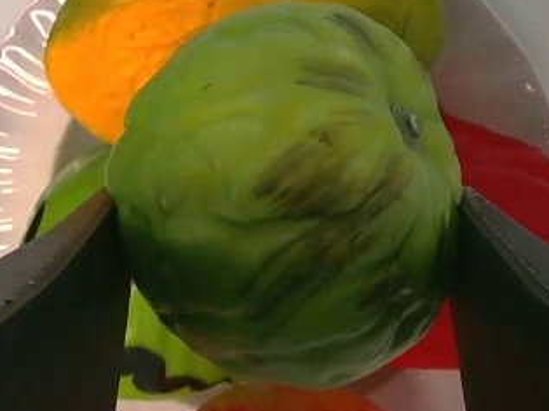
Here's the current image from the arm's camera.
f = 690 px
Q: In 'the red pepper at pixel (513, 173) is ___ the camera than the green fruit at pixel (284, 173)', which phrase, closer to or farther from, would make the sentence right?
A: Farther from
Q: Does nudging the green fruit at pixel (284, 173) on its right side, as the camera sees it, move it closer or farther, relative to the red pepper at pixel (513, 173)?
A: Farther
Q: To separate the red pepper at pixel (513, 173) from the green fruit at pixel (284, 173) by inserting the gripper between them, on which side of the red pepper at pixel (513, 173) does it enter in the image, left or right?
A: Left
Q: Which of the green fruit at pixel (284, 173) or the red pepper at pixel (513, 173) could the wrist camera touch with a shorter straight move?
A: The green fruit
